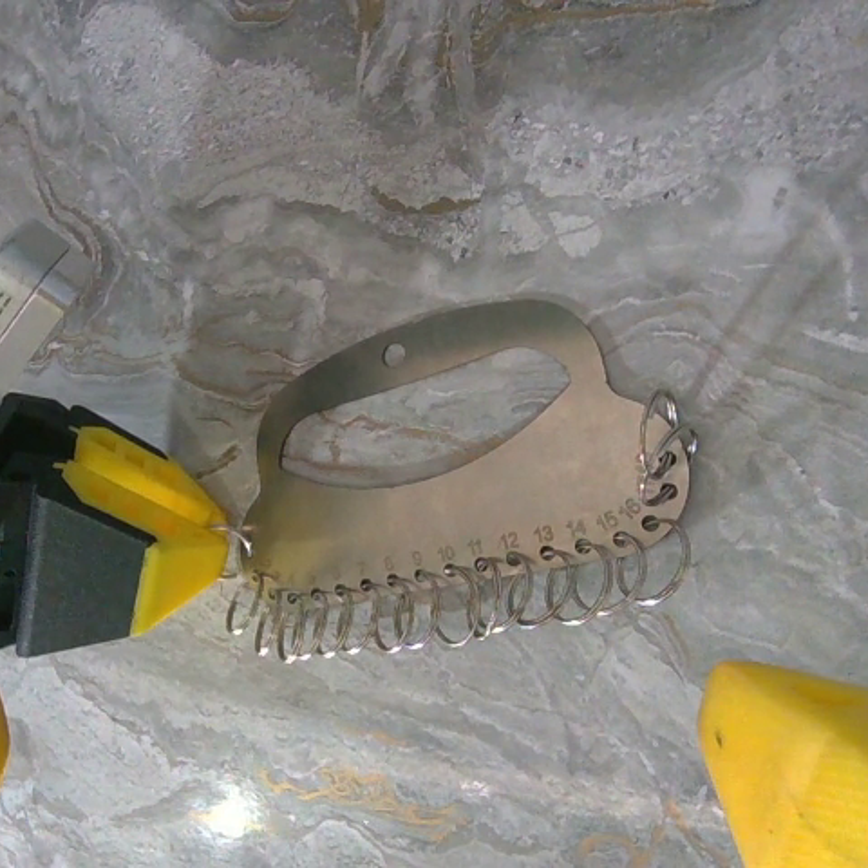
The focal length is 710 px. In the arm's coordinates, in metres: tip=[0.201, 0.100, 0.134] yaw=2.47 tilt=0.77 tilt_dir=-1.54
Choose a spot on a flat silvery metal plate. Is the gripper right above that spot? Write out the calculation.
Flat silvery metal plate: at (308, 389)
Going straight down, the gripper lands at: (587, 602)
Error right in the picture ≈ -0.090 m
Error up in the picture ≈ 0.070 m
Picture right, in the arm's axes = (cos(yaw), sin(yaw)) = (cos(2.47), sin(2.47)) = (-0.783, 0.622)
Picture up, in the arm's axes = (-sin(yaw), cos(yaw)) = (-0.622, -0.783)
Move = error right × picture right + error up × picture up = -0.090 × (-0.783, 0.622) + 0.070 × (-0.622, -0.783) = (0.027, -0.111) m
Goal = tip + move = (0.201, 0.100) + (0.027, -0.111) = (0.228, -0.011) m
Distance to move = √(0.027² + (-0.111)²) = 0.114 m
Lined up (within 0.02 m)? 0.114 ≥ 0.02, so no
